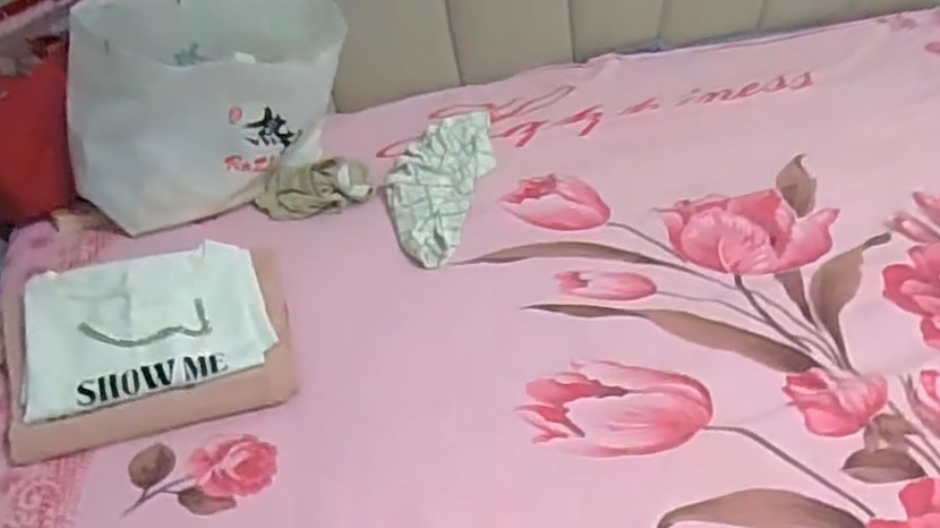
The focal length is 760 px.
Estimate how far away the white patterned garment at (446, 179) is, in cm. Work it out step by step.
Opposite edges: (482, 110), (412, 259)
True size ≈ 22.0 cm
Size in pixels = √((482 - 412)² + (259 - 110)²) = 165 px
Depth = focal length × true size / size in pixels = 760 × 22.0 / 165 = 101.3 cm
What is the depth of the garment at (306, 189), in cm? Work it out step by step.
Opposite edges: (253, 199), (370, 178)
True size ≈ 15.6 cm
Size in pixels = √((370 - 253)² + (199 - 178)²) = 119 px
Depth = focal length × true size / size in pixels = 760 × 15.6 / 119 = 99.6 cm
